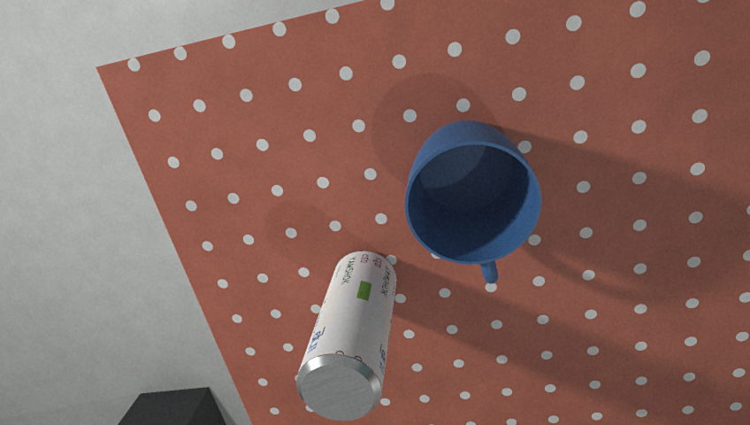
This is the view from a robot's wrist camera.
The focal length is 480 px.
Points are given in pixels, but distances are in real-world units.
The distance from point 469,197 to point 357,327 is 13 centimeters.
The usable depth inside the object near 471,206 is 7 centimeters.
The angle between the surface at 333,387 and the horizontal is 0 degrees.
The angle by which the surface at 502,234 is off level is 88 degrees.
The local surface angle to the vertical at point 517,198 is 5 degrees.
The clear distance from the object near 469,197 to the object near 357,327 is 6 centimeters.
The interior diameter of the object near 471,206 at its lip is 8 centimeters.
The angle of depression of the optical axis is 64 degrees.
